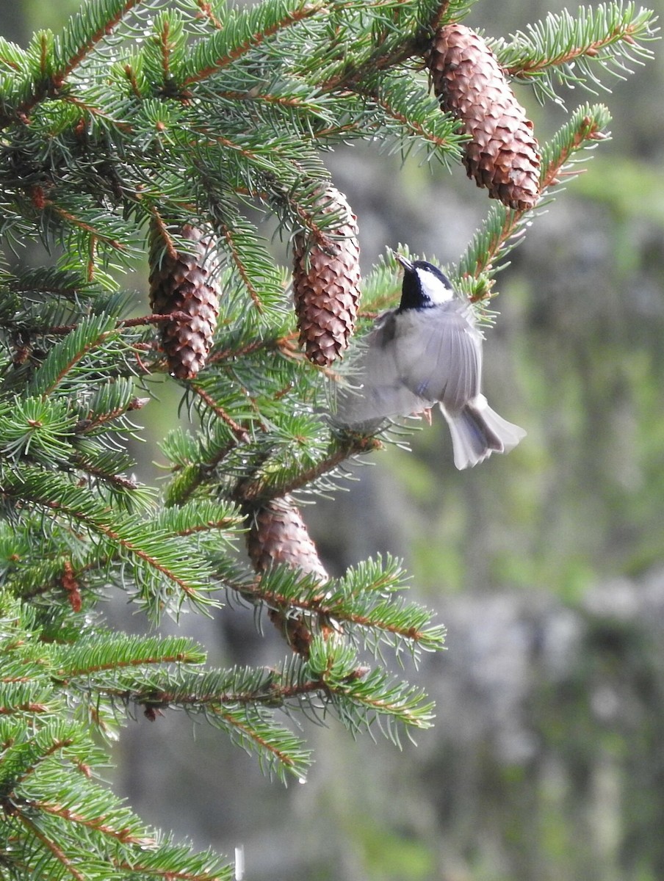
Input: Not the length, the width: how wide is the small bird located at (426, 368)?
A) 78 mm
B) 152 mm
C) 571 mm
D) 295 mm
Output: A
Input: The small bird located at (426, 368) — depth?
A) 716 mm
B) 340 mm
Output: A
